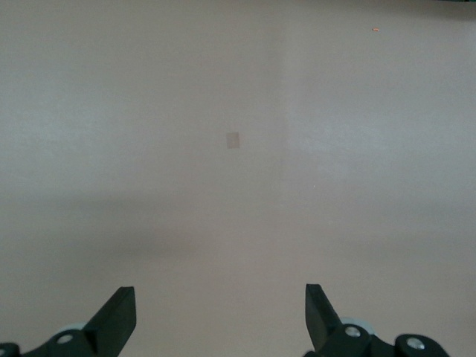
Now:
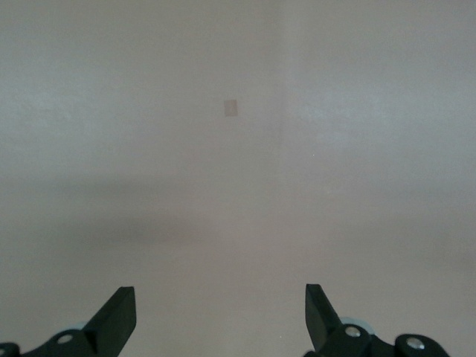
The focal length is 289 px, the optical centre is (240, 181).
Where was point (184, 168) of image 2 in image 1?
[186, 199]
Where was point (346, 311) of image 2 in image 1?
hidden
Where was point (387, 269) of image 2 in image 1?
[390, 301]
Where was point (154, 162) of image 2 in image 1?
[157, 193]
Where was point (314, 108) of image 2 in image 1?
[314, 140]
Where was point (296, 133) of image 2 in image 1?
[297, 165]
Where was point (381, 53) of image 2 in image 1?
[378, 88]
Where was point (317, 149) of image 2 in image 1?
[317, 180]
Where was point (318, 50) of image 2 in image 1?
[318, 86]
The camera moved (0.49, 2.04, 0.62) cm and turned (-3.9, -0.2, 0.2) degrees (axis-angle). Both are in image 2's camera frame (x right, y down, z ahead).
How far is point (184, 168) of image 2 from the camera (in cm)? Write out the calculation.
In image 1: (186, 199)
Lens distortion: small
With the camera's turn undone = (186, 199) rotated by (3.9, 0.2, -0.2) degrees = (187, 179)
Disparity in y = 179 - 168 = 11 px
Pixels from centre = 179 - 181 = -2 px
Depth = (focal length · move down - pixels from centre · move ahead) / disparity = (289 · 2.04 - (-2) · 0.62) / 11 = (589.56 - (-1.24)) / 11 = 590.8 / 11 = 53.7 cm
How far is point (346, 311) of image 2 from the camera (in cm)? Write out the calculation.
In image 1: hidden, so can't triangulate
Depth by eye ≈ 59.4 cm
